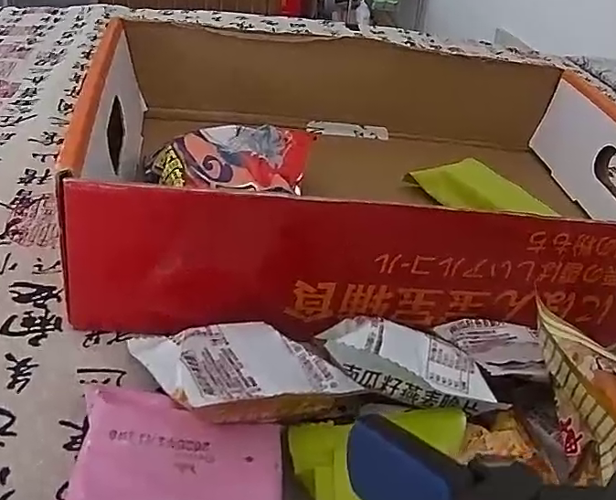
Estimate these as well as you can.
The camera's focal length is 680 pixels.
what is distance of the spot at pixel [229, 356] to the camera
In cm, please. I'd say 22.1 cm.
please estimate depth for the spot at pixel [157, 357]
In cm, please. Estimated at 23.4 cm.
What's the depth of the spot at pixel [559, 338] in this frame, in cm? 21.6 cm, roughly.
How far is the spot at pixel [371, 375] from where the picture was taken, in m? About 0.213 m from the camera.
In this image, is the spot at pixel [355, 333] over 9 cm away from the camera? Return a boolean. True
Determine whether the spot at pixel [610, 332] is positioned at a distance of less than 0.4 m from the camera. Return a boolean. True
